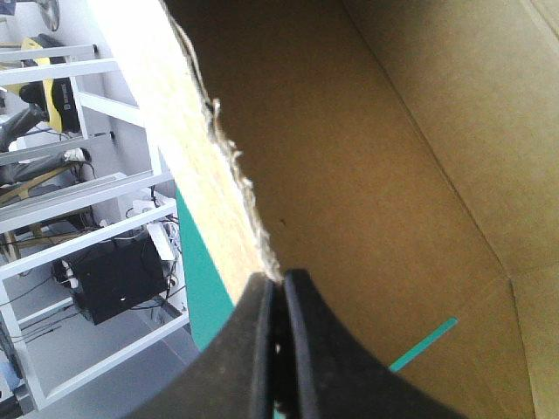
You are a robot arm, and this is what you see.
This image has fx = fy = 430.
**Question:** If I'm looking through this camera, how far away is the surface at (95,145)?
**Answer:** 310 centimetres

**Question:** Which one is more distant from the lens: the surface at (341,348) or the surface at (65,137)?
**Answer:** The surface at (65,137)

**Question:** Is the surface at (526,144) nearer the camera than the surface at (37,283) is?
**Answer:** Yep

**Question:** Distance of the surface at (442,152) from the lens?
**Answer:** 27 centimetres

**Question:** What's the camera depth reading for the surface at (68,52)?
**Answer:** 261 centimetres

